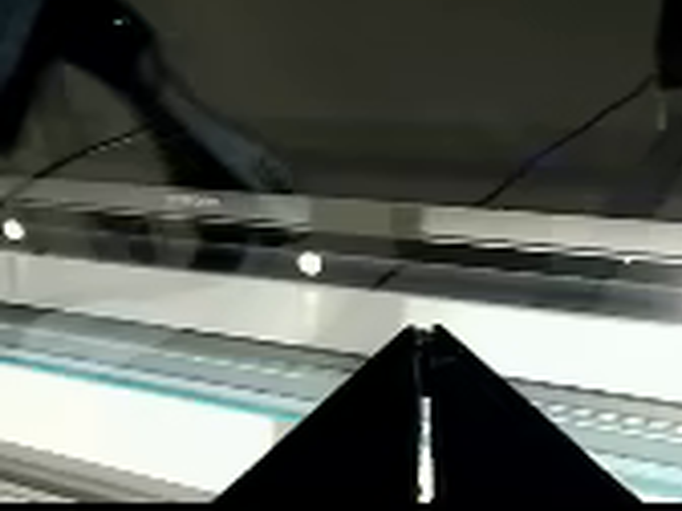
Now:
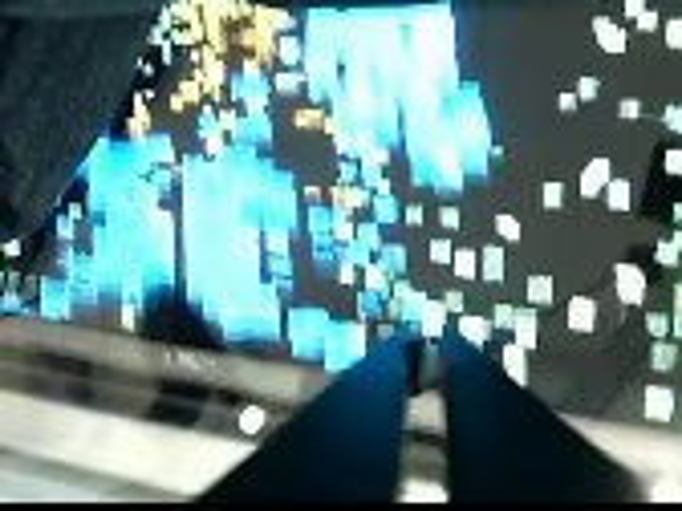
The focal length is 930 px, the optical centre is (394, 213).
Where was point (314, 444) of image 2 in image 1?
on the gripper
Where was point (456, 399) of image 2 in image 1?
on the gripper
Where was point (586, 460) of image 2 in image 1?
on the gripper
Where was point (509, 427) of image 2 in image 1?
on the gripper
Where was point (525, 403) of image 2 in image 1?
on the gripper
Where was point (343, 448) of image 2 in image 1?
on the gripper
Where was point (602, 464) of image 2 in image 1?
on the gripper
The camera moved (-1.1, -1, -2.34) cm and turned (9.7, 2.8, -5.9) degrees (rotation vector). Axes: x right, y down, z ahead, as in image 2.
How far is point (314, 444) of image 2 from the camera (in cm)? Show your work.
Same point in image 1: it moves with the camera, so can't triangulate
Depth by eye: about 11.7 cm
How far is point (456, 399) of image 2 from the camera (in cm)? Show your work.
Same point in image 1: it moves with the camera, so can't triangulate
Depth by eye: about 13.4 cm
